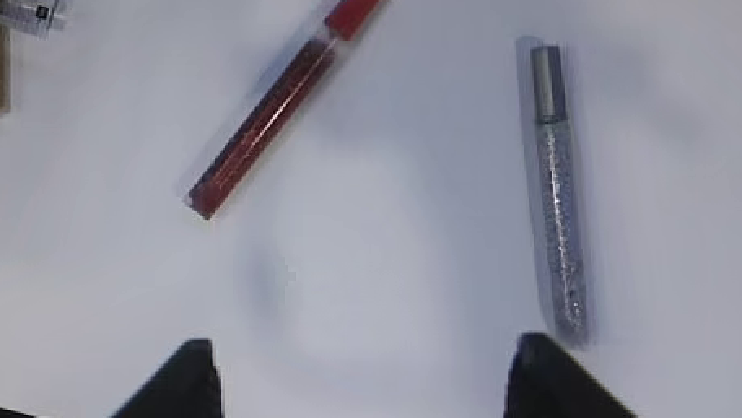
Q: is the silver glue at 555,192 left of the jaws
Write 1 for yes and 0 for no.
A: 0
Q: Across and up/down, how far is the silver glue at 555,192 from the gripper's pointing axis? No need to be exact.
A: 9 centimetres to the right, then 7 centimetres down
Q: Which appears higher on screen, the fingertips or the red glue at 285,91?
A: the red glue at 285,91
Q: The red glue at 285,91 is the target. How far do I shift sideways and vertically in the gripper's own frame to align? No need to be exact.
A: 3 centimetres to the left, then 3 centimetres down
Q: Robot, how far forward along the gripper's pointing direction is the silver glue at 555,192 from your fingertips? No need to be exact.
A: ~21 centimetres
